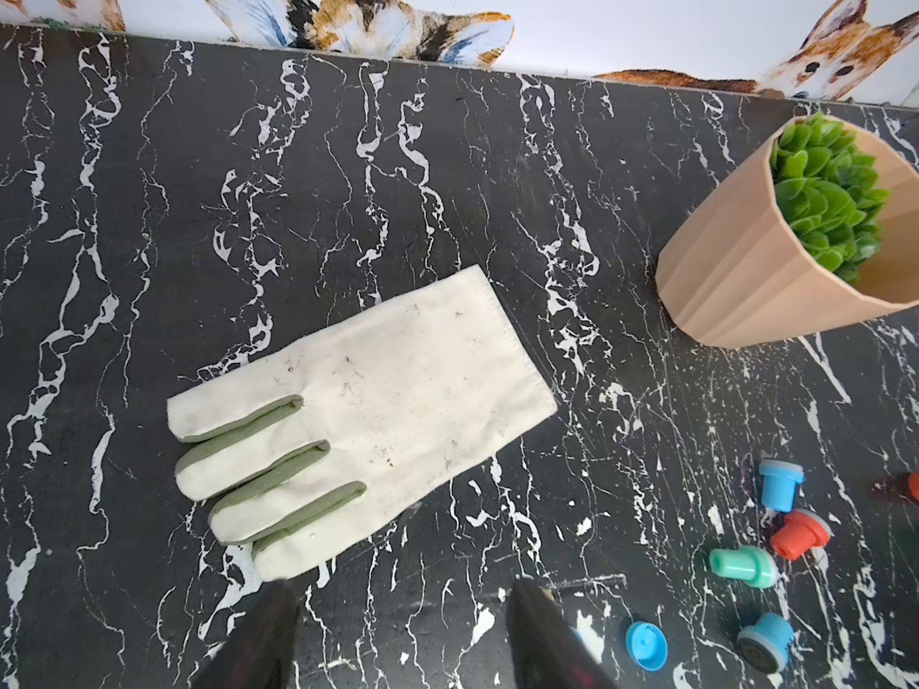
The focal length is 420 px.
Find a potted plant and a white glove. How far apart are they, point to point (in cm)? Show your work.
Potted plant: pixel (750, 284), depth ≈ 28.6 cm
White glove: pixel (338, 427), depth ≈ 28.8 cm
Difference across the image ≈ 29.7 cm
Depth difference = 28.8 - 28.6 = 0.2 cm
Straight-line distance = √(difference across the image² + depth difference²) = √(29.7² + 0.2²) = 29.7 cm
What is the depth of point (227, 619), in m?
0.256
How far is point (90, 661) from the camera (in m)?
0.239
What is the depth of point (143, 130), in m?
0.339
